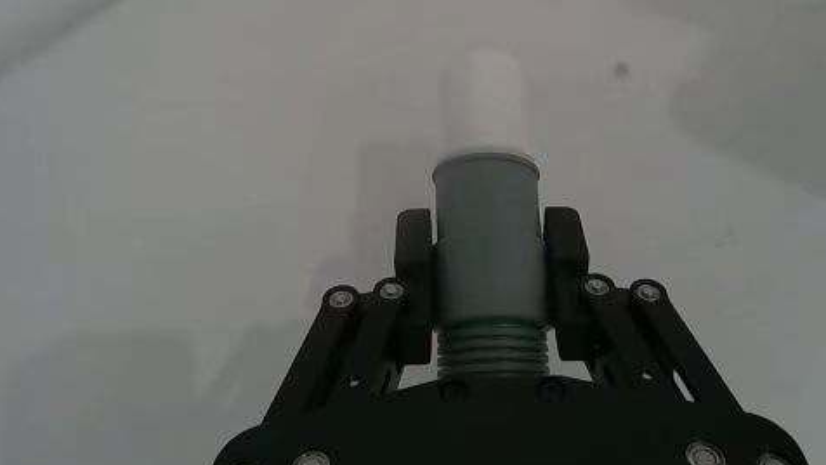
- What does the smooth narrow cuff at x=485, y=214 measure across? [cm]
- 2.3 centimetres
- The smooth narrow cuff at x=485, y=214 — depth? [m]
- 0.151 metres
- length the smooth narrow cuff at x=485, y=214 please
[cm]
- 3.6 centimetres
